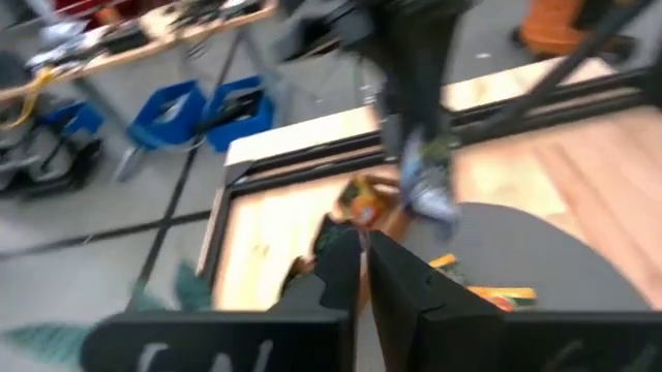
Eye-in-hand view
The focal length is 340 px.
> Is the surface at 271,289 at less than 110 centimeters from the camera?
Yes.
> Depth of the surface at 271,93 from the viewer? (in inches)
About 88.6 inches.
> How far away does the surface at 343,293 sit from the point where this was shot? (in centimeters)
About 6.5 centimeters.
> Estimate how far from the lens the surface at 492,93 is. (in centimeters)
About 62.8 centimeters.
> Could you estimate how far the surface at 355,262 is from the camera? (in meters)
About 0.080 meters.
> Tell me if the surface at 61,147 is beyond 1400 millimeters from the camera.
Yes.
